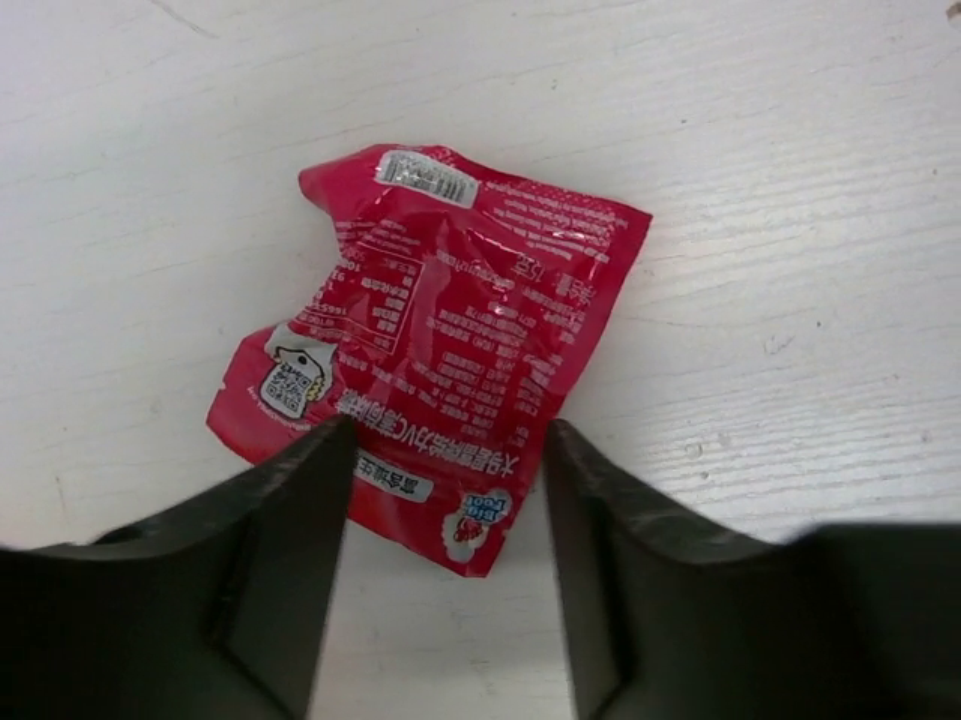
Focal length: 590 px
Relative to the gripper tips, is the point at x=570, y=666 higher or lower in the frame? lower
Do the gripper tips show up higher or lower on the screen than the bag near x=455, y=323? lower
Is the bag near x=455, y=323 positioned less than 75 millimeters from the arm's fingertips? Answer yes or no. yes
